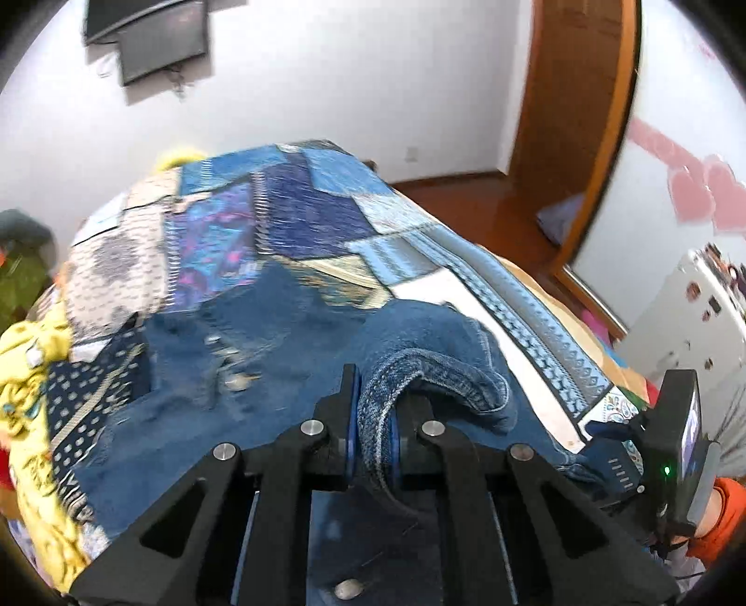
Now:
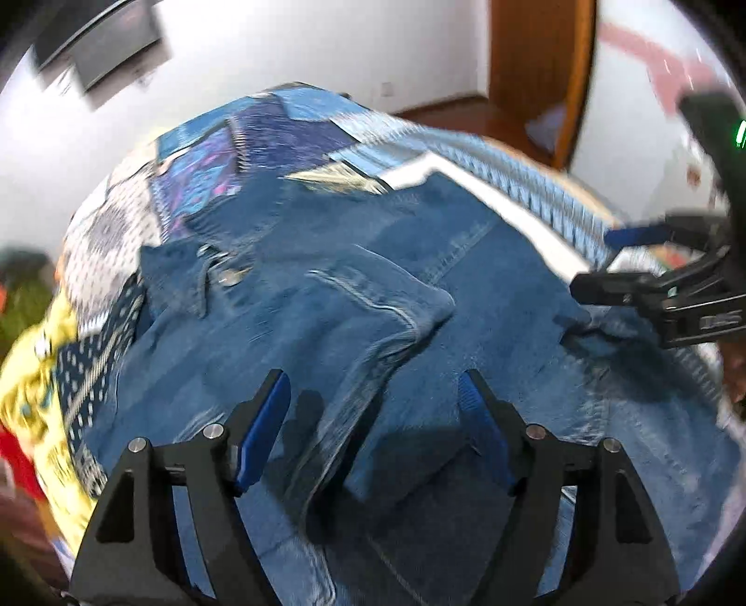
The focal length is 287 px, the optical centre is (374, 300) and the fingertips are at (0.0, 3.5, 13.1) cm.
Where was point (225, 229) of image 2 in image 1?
[238, 328]
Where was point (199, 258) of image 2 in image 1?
[207, 350]
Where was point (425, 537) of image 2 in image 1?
out of view
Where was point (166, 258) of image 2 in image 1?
[173, 335]
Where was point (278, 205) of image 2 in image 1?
[291, 317]
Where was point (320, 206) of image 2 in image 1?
[330, 325]
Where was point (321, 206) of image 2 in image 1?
[332, 325]
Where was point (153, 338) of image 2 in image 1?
[154, 412]
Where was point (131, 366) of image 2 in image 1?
[128, 427]
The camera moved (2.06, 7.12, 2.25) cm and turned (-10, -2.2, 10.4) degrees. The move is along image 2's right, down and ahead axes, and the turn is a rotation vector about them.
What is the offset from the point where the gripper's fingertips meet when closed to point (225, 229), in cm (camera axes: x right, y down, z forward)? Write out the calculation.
Match in image 1: (238, 328)
Lens distortion: too large to triangulate
Depth by eye ~ 23.7 cm
Right of the camera ~ -14.0 cm
Down from the camera ~ -6.7 cm
Offset = (right, down, depth) - fingertips = (-14.0, -6.7, 23.7) - (0.0, 3.5, 13.1) = (-14.0, -10.2, 10.6) cm
Between the fingers? no
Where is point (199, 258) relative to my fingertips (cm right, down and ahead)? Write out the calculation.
Match in image 1: (207, 350)
Lens distortion: too large to triangulate
Depth by eye ~ 22.3 cm
Right of the camera ~ -15.9 cm
Down from the camera ~ -3.8 cm
Offset = (right, down, depth) - fingertips = (-15.9, -3.8, 22.3) - (0.0, 3.5, 13.1) = (-15.9, -7.3, 9.2) cm
Between the fingers? no
